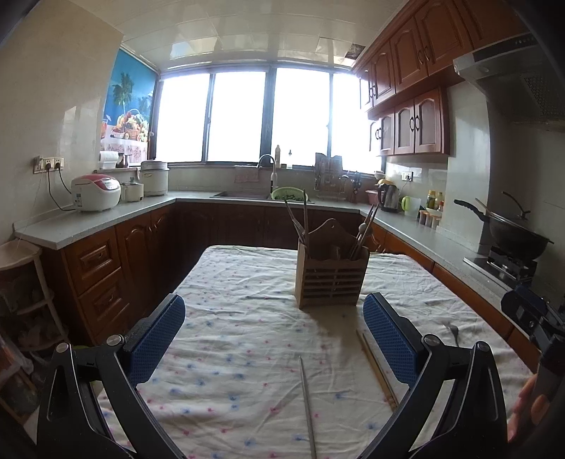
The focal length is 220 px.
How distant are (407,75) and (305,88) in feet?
4.28

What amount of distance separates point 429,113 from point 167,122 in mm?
2559

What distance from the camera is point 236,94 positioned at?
2.05 m

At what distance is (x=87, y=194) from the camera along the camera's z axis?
890 mm

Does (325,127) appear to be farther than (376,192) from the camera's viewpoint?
Yes

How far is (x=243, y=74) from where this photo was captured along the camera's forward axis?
6.488 feet

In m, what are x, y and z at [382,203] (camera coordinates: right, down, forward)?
(0.901, -0.233, 1.612)

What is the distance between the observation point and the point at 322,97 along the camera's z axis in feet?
6.63

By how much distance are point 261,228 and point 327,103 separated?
159.4 centimetres

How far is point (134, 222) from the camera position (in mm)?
1086

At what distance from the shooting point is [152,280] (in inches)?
51.72

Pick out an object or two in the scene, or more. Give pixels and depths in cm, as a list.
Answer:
- metal stick (307, 406): 21.7 cm

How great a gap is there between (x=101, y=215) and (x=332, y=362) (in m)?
1.22

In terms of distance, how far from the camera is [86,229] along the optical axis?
691 mm

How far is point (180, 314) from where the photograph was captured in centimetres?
9.9

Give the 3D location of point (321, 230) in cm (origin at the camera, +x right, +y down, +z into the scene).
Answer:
(10.9, -0.2, 47.4)

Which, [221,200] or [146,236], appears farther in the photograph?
[221,200]

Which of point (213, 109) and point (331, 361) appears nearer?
point (331, 361)
